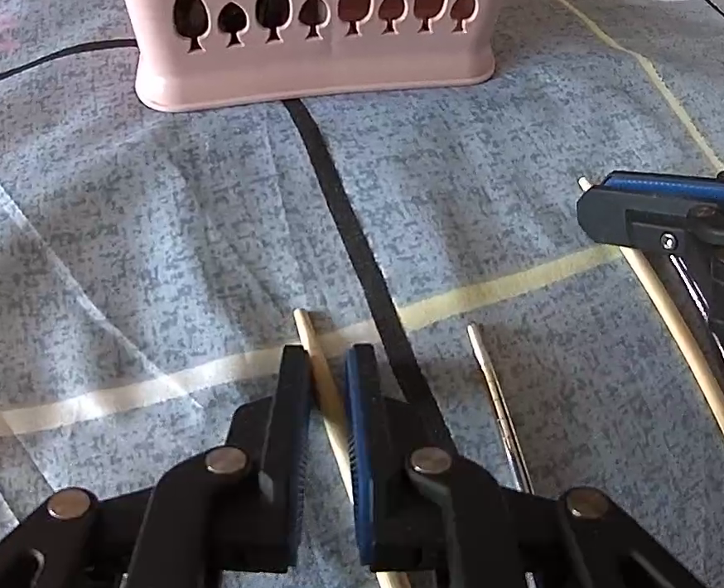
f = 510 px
> Quick one: point [694, 74] nearer the lens than point [620, 238]? Yes or no?
No
> Tell me the distance between point [106, 65] and point [694, 373].
24.5 centimetres
> Now find how far point [620, 238] is from point [244, 224].
Around 11.5 centimetres, point to point.
> In this picture, how far from the camera is point [106, 65]?
It's 17.4 centimetres away.
> Measure point [435, 368] to point [116, 462], straight line.
Around 8.4 centimetres.
> From where this photo was taken, how far away is point [244, 224]?
14.6 centimetres.
